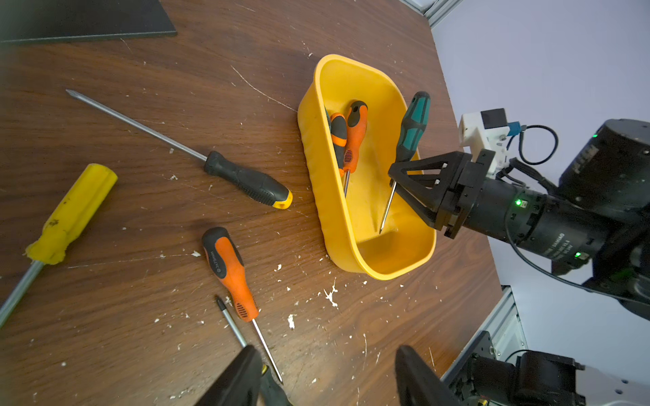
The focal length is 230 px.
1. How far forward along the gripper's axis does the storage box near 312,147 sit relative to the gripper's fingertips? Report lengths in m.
approx. 0.206 m
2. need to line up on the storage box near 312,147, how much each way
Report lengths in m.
0.015 m left, 0.038 m up
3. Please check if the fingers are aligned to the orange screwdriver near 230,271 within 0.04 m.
no
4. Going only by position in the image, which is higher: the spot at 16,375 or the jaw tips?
the jaw tips
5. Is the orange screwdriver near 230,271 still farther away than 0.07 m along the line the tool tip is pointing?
yes
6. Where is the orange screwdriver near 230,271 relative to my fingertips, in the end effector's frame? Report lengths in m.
0.082 m left, 0.038 m down, 0.094 m forward
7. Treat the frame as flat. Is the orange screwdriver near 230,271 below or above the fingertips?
above
